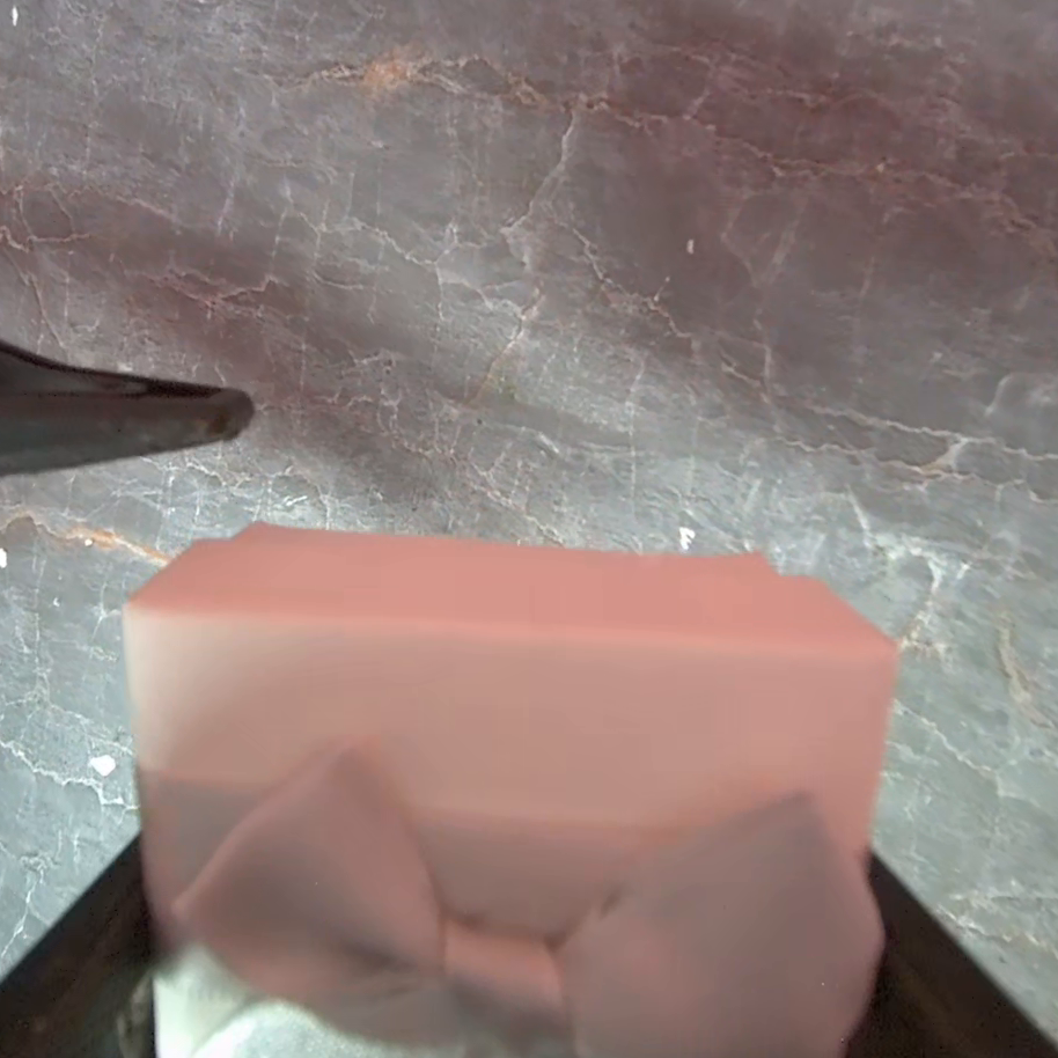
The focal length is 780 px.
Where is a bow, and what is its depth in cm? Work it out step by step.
Pixel: (742, 999)
Endpoints: (174, 902), (875, 971)
Span in pixels = sqrt((875 - 174)^2 + (971 - 902)^2) = 704 px
Physical span ≈ 6.6 cm
Distance from the camera = focal length * physical span / span in pixels = 780 * 6.6 / 704 = 7.3 cm
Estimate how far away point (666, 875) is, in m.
0.073
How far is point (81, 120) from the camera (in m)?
0.273
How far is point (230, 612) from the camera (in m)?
0.075
